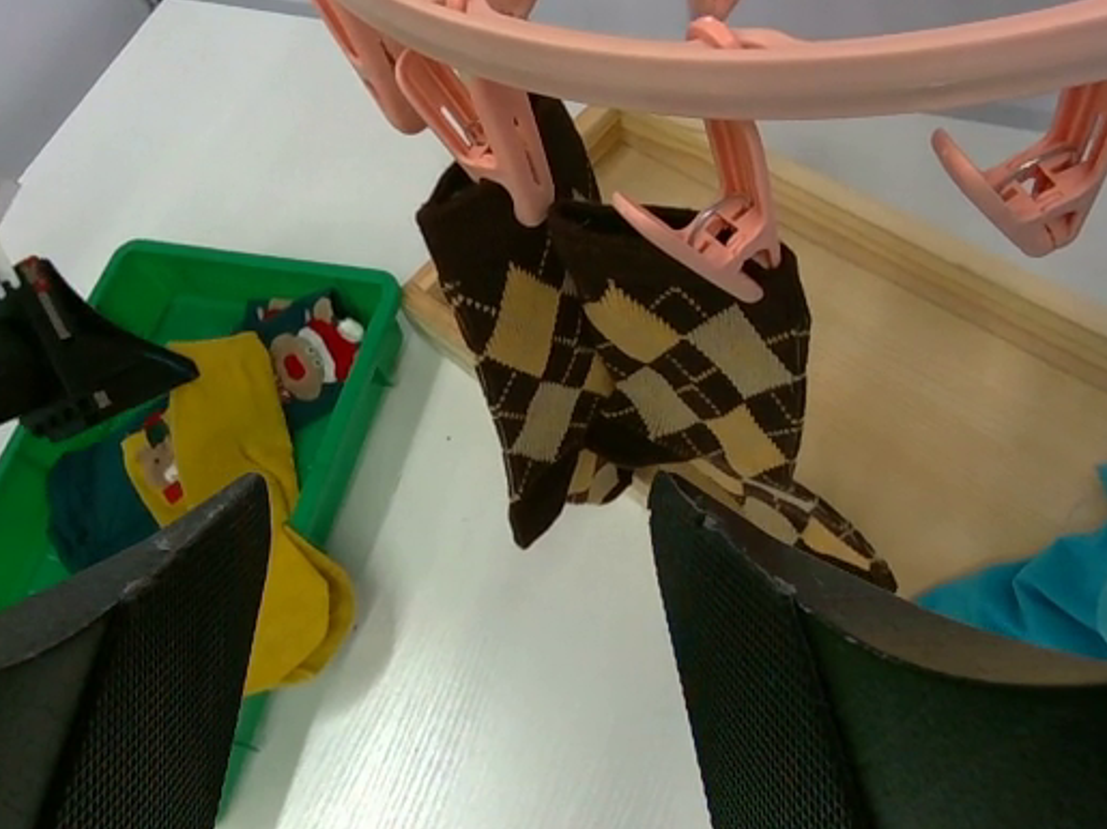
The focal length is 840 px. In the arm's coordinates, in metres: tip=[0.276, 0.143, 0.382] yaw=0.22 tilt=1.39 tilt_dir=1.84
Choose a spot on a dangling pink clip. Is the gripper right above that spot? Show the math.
Dangling pink clip: at (736, 233)
Going straight down, the gripper lands at: (621, 739)
Offset right in the picture ≈ 0.059 m
Offset up in the picture ≈ 0.066 m
Picture right, in the arm's axes = (cos(yaw), sin(yaw)) = (cos(0.22), sin(0.22)) = (0.976, 0.218)
Picture up, in the arm's axes = (-sin(yaw), cos(yaw)) = (-0.218, 0.976)
Move = offset right × picture right + offset up × picture up = 0.059 × (0.976, 0.218) + 0.066 × (-0.218, 0.976) = (0.043, 0.077) m
New position = tip + move = (0.276, 0.143) + (0.043, 0.077) = (0.319, 0.220) m
Length of the move = √(0.043² + 0.077²) = 0.088 m
Lined up (within 0.02 m)? 0.088 ≥ 0.02, so no
